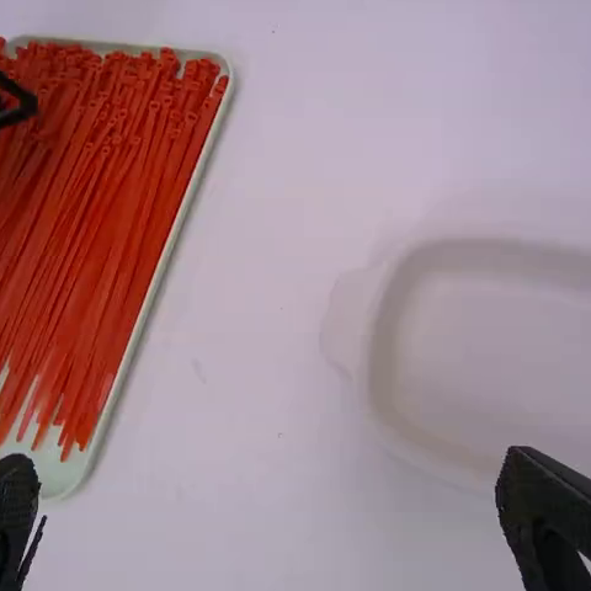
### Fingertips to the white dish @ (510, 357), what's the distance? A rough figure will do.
10 inches

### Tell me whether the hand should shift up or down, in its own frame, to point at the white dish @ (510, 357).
down

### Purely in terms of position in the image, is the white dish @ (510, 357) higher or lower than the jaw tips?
higher

